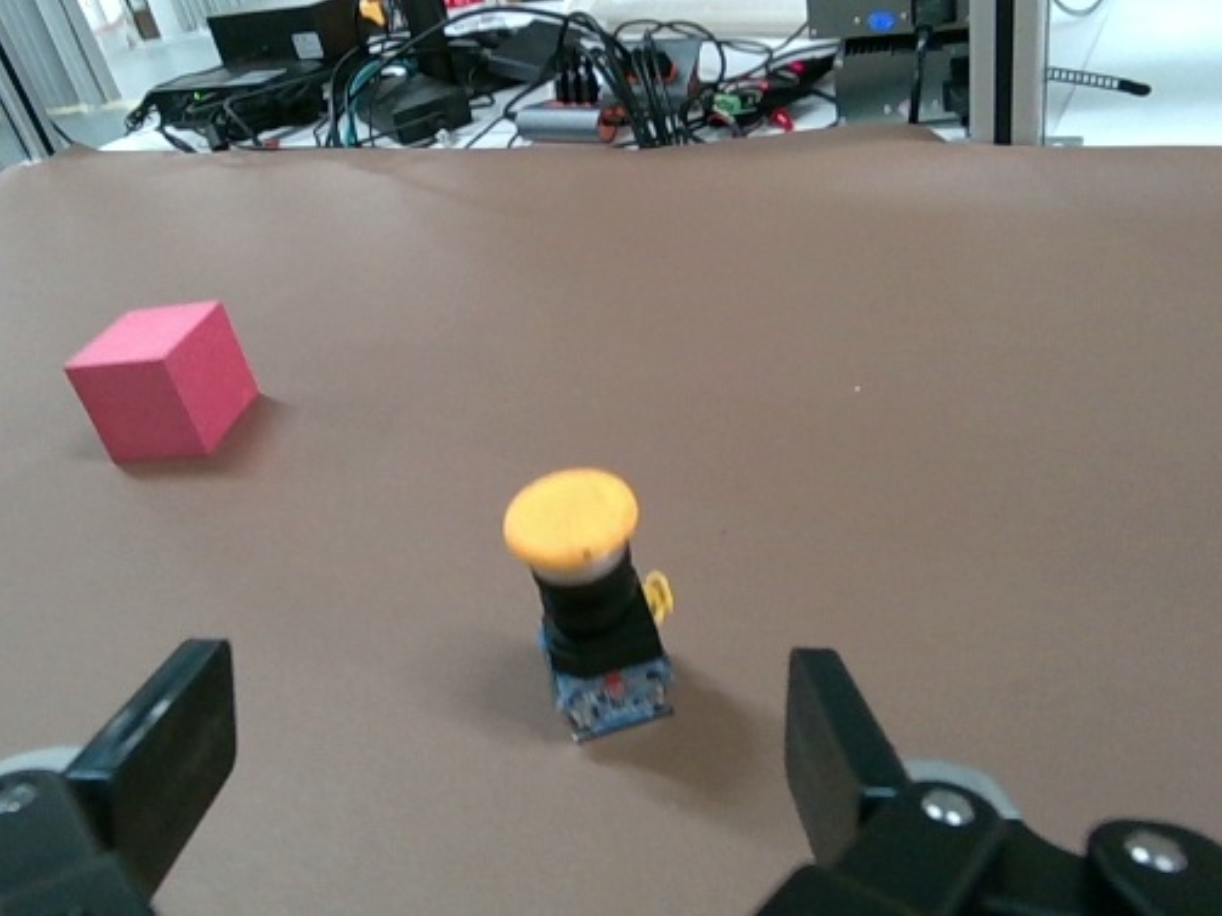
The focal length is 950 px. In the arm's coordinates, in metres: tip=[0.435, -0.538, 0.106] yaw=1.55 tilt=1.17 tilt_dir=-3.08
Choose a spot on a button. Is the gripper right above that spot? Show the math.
Button: at (589, 601)
Where the gripper would land: below the picture
Gap right in the picture: about 0.004 m
Gap up in the picture: about 0.083 m
Picture right, in the arm's axes = (cos(yaw), sin(yaw)) = (cos(1.55), sin(1.55)) = (0.021, 1.000)
Picture up, in the arm's axes = (-sin(yaw), cos(yaw)) = (-1.000, 0.021)
Move = gap right * picture right + gap up * picture up = 0.004 * (0.021, 1.000) + 0.083 * (-1.000, 0.021) = (-0.083, 0.006) m
Target = tip + move = (0.435, -0.538) + (-0.083, 0.006) = (0.352, -0.532) m
Distance to move = sqrt((-0.083)^2 + 0.006^2) = 0.083 m
Lined up (within 0.02 m)? 0.083 >= 0.02, so no
